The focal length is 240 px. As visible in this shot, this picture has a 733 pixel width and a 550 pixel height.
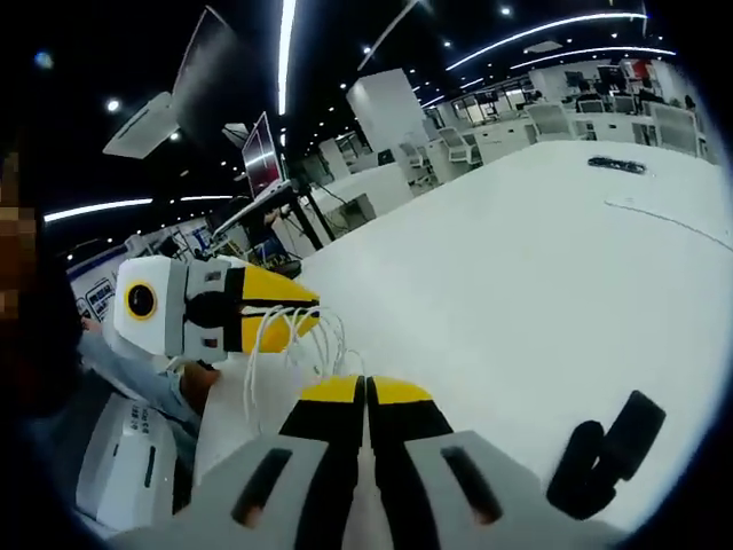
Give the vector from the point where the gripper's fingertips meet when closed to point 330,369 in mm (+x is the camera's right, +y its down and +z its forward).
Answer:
(-43, 33, 79)

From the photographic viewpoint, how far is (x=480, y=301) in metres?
0.199

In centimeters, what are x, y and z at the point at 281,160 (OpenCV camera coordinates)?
(-25.5, -33.7, 64.6)

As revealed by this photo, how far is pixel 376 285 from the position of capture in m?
0.306

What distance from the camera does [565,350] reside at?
11.6cm

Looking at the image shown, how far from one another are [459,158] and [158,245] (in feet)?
19.845

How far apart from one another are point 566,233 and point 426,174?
164.25 inches

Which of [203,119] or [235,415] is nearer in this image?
[235,415]

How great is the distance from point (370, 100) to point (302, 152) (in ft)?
7.017

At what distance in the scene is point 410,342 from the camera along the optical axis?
19.8cm

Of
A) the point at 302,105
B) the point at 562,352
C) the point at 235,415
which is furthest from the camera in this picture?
the point at 302,105

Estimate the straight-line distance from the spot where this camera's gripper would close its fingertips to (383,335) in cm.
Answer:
9.3

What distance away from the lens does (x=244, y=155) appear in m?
0.841

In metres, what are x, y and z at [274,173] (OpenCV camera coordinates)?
(-0.284, -0.308, 0.673)

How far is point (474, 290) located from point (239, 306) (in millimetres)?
208

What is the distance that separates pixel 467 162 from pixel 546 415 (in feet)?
10.158

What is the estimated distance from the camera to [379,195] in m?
2.010

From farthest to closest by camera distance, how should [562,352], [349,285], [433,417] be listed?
[349,285] > [562,352] > [433,417]

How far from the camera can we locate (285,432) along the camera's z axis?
64mm

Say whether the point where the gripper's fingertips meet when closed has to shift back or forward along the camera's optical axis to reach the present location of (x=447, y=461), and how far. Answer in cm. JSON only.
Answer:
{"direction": "back", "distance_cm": 8.0}

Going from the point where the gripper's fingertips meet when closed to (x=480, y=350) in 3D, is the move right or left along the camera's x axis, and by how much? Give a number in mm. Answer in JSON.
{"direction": "right", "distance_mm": 73}

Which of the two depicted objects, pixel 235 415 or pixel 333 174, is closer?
pixel 235 415

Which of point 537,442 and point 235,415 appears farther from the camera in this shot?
point 235,415

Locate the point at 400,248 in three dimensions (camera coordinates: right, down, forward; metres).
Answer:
(0.054, -0.038, 0.375)

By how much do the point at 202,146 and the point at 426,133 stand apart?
13.178ft

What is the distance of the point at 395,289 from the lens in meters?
0.280

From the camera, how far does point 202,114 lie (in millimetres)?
2404
